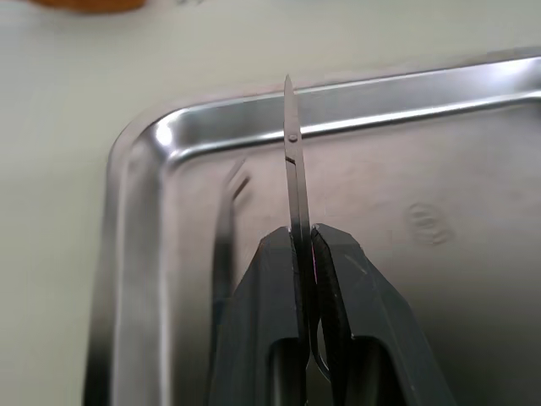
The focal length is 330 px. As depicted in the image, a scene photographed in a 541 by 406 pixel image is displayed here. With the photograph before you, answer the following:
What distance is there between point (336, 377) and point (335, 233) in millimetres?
33

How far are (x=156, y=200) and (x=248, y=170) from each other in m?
0.056

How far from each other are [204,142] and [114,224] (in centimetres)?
7.5

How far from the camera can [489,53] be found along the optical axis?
0.762 feet

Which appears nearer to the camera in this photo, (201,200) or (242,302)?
(242,302)

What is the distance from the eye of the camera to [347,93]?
218mm

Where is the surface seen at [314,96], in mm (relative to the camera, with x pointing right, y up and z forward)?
(28, 68, 215)

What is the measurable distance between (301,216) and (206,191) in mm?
103

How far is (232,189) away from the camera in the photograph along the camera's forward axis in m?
0.193

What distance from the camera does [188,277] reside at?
15.3cm

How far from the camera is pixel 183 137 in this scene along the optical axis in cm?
19.9

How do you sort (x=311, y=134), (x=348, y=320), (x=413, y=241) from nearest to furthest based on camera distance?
(x=348, y=320)
(x=413, y=241)
(x=311, y=134)

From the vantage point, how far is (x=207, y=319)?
139mm

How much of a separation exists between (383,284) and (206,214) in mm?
126

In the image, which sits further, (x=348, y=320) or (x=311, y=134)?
(x=311, y=134)

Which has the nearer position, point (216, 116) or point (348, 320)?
point (348, 320)

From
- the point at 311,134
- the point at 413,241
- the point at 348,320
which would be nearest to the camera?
the point at 348,320

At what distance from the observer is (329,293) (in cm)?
7.0

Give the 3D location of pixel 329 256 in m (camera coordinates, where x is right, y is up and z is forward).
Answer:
(0.013, -0.013, 0.077)

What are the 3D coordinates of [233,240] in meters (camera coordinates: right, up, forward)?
(-0.020, -0.020, 0.170)

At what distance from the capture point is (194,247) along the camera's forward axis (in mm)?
164

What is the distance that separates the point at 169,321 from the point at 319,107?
0.512ft

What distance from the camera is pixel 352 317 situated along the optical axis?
0.061 m
